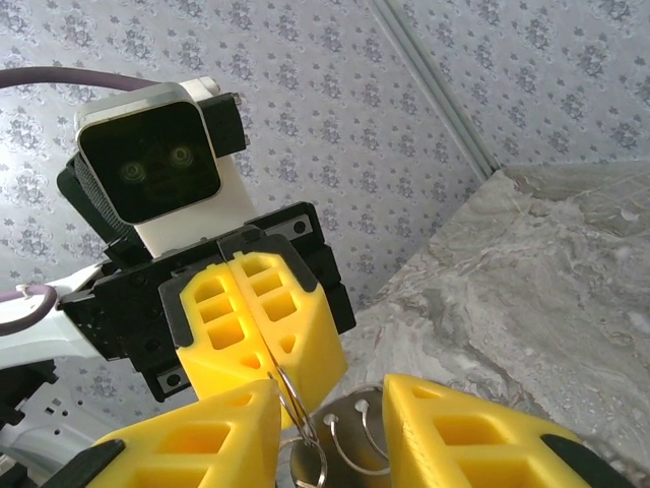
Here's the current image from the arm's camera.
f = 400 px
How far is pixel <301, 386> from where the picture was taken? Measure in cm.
11.0 cm
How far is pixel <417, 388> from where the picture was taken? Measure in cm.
8.3 cm
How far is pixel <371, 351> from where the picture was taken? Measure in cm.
66.8 cm
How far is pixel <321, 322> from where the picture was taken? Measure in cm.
12.7 cm
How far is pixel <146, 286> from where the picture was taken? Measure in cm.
16.2 cm
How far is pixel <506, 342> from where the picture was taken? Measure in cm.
50.1 cm
